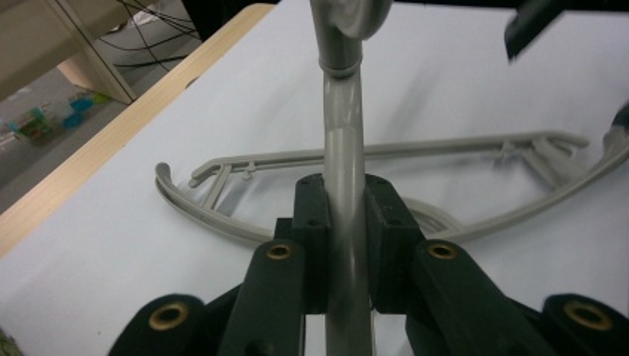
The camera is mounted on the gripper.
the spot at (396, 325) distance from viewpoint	22.8 cm
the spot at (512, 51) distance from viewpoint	18.5 cm
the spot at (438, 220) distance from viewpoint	26.7 cm
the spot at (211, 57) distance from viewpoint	52.1 cm
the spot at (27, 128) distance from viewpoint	149.1 cm
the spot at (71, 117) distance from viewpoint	155.3 cm
